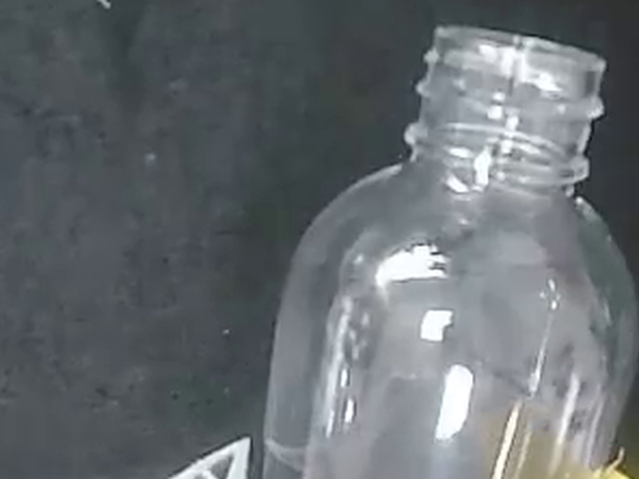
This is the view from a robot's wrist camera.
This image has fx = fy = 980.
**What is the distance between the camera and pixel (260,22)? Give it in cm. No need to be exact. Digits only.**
13

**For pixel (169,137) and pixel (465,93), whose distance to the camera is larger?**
pixel (169,137)

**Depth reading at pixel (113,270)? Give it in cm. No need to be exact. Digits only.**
14

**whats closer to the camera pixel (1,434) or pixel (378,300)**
pixel (378,300)

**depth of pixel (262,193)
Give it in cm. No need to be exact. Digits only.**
13

